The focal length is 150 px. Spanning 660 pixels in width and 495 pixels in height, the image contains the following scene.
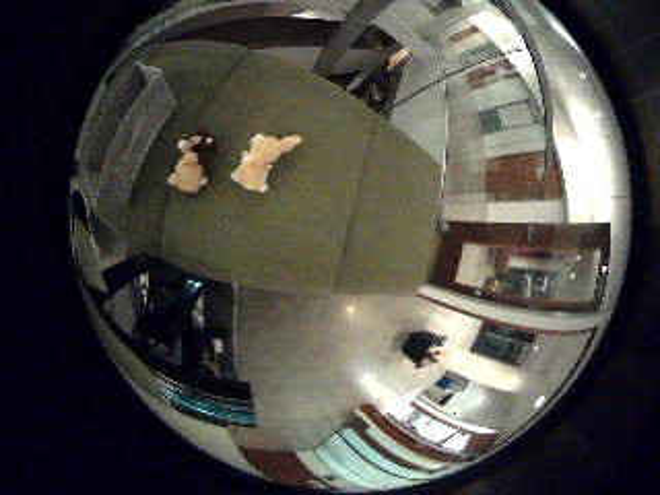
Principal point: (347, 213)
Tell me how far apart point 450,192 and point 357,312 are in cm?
190.4

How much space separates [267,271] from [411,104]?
13.708 feet

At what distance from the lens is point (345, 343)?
103.1 centimetres

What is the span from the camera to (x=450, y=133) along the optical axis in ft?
6.691

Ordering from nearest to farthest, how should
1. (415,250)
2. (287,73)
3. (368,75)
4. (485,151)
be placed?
(287,73)
(415,250)
(485,151)
(368,75)

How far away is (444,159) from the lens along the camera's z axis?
6.259 ft

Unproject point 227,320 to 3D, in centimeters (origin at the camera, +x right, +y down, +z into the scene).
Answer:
(-44.8, 40.8, 39.1)

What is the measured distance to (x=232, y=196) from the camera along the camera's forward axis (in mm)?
340

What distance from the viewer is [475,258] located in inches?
79.05

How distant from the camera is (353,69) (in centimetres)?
468.7

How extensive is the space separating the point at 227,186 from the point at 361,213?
42.4cm

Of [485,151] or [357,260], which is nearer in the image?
[357,260]

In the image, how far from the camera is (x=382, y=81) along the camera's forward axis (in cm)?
509.0

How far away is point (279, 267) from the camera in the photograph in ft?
1.318

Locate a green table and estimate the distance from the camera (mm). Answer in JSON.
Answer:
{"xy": [341, 207], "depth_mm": 509}

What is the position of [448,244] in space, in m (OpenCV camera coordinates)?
(1.116, 0.390, 1.554)

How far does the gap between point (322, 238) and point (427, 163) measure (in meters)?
0.698

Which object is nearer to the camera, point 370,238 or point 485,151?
point 370,238
